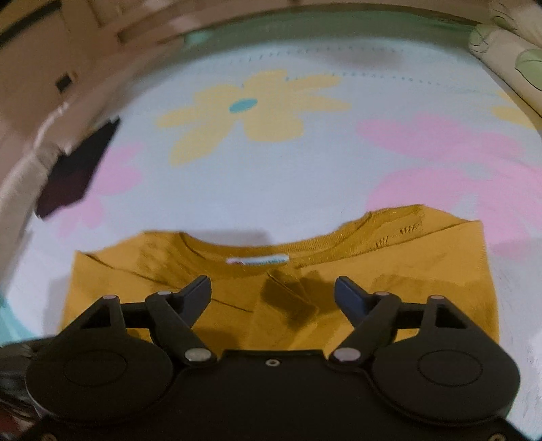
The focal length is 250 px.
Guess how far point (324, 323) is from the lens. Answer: Point (324, 323) lies at roughly 16.7cm from the camera.
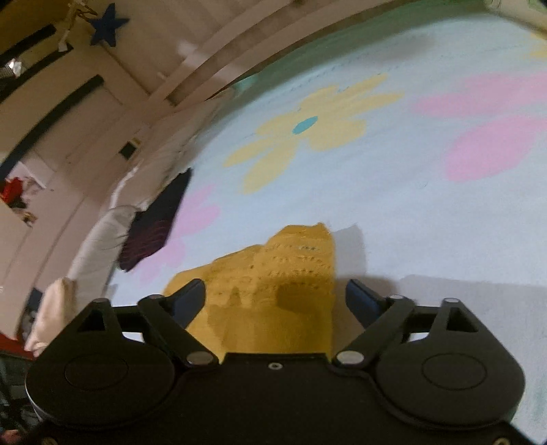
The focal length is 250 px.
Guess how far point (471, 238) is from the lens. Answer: Point (471, 238) lies at roughly 14.1cm from the camera.
